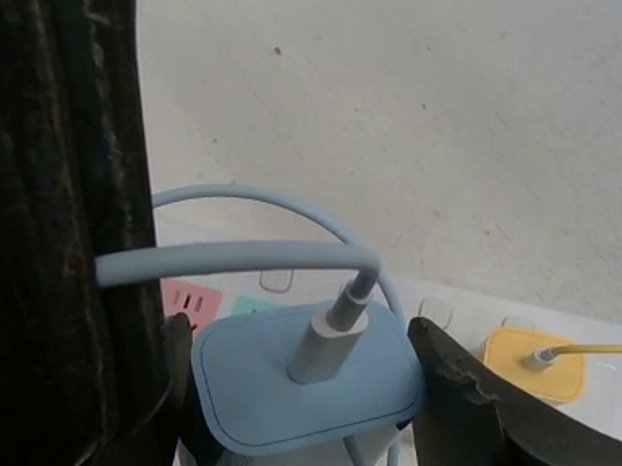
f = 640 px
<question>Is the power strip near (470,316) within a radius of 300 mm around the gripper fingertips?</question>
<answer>yep</answer>
